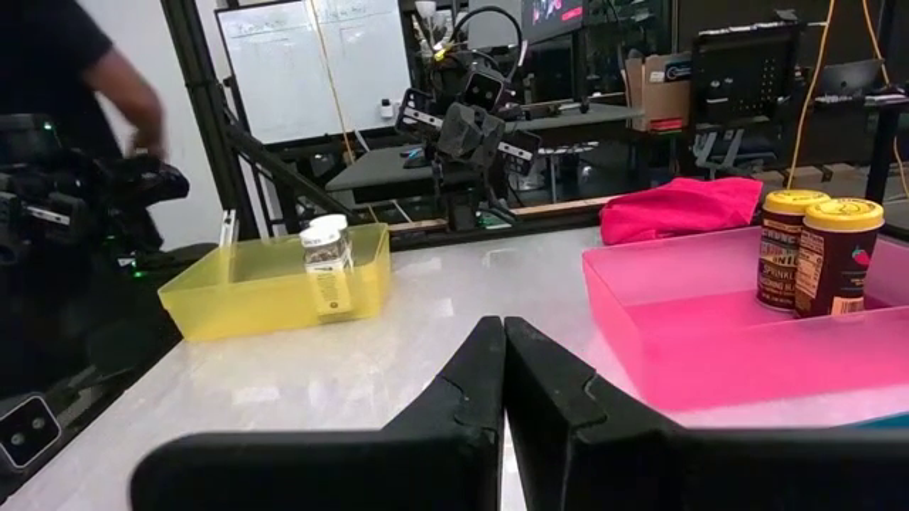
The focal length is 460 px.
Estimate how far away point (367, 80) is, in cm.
324.1
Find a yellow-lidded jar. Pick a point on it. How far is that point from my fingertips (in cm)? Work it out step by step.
Where the fingertips would meet: at (507, 336), depth: about 10.9 cm
Yellow-lidded jar: at (787, 203), depth: about 40.6 cm
Ahead = object depth - fingertip depth = 40.6 - 10.9 = 29.7 cm
Right of the fingertips: about 27.8 cm
Down from the fingertips: about -6.6 cm
Straight-line distance = sqrt(ahead^2 + right^2 + down^2) = sqrt(29.7^2 + 27.8^2 + (-6.6)^2) = 41.2 cm
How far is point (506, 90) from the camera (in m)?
0.583
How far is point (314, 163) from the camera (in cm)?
365.3
